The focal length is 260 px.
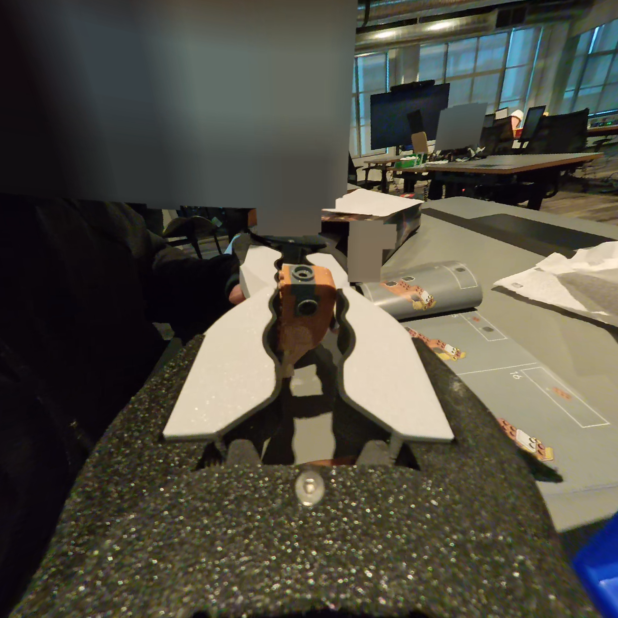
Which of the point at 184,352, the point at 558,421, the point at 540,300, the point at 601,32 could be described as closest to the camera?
the point at 184,352

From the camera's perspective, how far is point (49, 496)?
168 mm

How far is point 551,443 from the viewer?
168mm

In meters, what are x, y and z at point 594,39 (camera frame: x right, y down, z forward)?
(5.469, -5.161, 4.970)

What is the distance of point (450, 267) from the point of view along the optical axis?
31.1cm

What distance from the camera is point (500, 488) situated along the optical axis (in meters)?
0.054

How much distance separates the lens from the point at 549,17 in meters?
4.966

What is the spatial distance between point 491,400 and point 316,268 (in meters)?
0.176

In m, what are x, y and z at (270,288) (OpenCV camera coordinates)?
(-0.018, -0.010, 0.123)

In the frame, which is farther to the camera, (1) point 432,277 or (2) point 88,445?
(1) point 432,277

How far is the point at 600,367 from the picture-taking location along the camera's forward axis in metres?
0.214

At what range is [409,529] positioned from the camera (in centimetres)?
4.5

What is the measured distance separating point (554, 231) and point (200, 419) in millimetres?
653

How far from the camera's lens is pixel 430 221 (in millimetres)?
657

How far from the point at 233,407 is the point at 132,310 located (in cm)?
26.5

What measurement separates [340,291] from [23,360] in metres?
0.205

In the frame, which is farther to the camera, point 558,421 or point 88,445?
point 88,445

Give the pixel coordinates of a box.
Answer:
(394, 217)
